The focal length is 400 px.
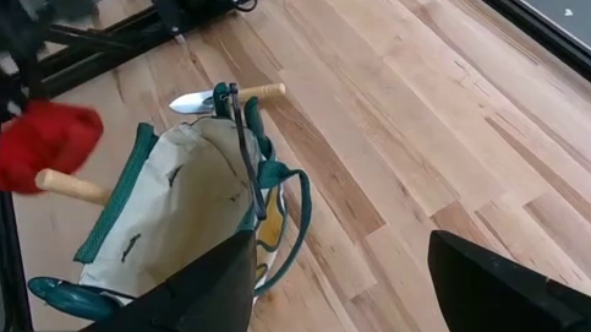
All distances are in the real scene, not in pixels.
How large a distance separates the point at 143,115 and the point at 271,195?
1.093 feet

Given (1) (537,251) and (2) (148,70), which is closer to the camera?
(1) (537,251)

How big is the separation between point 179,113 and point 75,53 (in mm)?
236

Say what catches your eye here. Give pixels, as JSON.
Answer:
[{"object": "wooden-handled trowel", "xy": [266, 92]}]

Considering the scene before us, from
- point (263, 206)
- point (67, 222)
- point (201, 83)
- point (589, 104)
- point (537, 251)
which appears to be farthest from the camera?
point (201, 83)

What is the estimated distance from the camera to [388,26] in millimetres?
590

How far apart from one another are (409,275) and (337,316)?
87 millimetres

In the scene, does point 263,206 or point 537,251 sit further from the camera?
point 537,251

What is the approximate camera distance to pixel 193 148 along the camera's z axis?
0.376m

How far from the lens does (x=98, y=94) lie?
0.632m

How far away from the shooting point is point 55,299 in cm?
28.5

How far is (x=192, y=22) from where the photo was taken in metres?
0.663

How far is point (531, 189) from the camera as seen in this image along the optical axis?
0.426 m

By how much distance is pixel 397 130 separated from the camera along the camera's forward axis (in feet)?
1.630

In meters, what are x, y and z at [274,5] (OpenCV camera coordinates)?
(-0.034, -0.265, 0.662)

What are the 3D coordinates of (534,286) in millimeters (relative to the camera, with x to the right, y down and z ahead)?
(43, 22, 69)

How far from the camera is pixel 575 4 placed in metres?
1.717

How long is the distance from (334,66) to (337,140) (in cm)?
12.7
